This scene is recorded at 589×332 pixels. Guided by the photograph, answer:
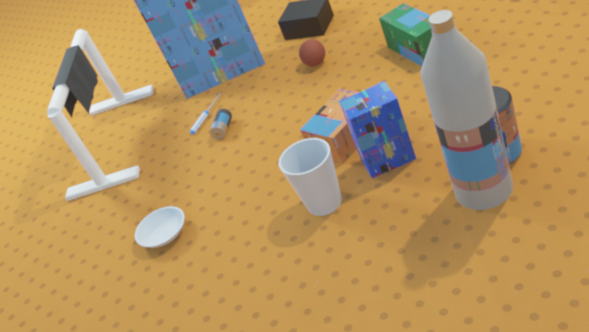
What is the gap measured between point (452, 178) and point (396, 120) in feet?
0.475

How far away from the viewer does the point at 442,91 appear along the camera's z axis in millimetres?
961

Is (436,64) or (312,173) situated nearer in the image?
(436,64)

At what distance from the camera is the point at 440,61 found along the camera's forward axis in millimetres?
947

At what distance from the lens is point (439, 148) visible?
122.4 cm

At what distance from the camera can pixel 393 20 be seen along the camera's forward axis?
144.1 centimetres

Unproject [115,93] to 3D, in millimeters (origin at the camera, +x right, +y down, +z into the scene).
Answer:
(-416, -169, 1700)

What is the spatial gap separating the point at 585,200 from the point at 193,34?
87.8 centimetres

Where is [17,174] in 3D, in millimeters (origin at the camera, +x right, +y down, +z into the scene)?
(-623, 19, 1646)

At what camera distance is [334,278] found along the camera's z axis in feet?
3.573

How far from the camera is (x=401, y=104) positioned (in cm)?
135.2

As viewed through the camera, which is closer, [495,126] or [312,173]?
[495,126]

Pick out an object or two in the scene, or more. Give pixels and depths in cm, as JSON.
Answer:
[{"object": "cup", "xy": [315, 181], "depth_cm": 114.2}, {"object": "box", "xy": [306, 18], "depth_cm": 162.2}, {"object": "screwdriver", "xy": [201, 118], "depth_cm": 153.6}, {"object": "ball", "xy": [312, 53], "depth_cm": 151.6}]

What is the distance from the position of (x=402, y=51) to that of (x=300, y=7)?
0.319 metres

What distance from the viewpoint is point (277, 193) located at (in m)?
1.282

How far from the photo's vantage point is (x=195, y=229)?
128.5 centimetres

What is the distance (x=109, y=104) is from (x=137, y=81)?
4.14 inches

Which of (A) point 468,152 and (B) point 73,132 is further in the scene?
(B) point 73,132
